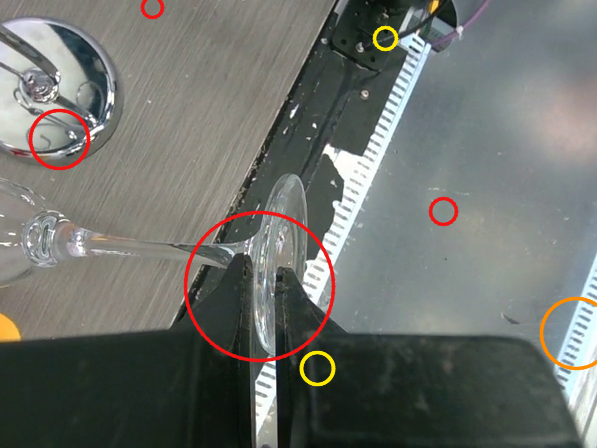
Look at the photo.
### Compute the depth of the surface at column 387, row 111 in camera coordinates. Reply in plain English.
Looking through the camera, the surface at column 387, row 111 is about 49.3 cm away.

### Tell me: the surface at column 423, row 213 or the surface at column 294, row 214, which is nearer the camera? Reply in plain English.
Of the surface at column 423, row 213 and the surface at column 294, row 214, the lower depth value goes to the surface at column 294, row 214.

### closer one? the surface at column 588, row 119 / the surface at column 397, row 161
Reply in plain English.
In this photo, of the surface at column 588, row 119 and the surface at column 397, row 161, the one closer to the camera is the surface at column 397, row 161.

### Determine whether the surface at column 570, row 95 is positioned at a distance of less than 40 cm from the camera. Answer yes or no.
No

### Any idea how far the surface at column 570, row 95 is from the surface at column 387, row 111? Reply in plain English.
Between the surface at column 570, row 95 and the surface at column 387, row 111, the distance is 27.4 cm.

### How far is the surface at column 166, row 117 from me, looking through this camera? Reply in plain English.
The depth of the surface at column 166, row 117 is 42.8 cm.

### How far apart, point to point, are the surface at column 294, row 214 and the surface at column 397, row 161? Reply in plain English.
As the crow flies, the surface at column 294, row 214 to the surface at column 397, row 161 is 36.1 cm.

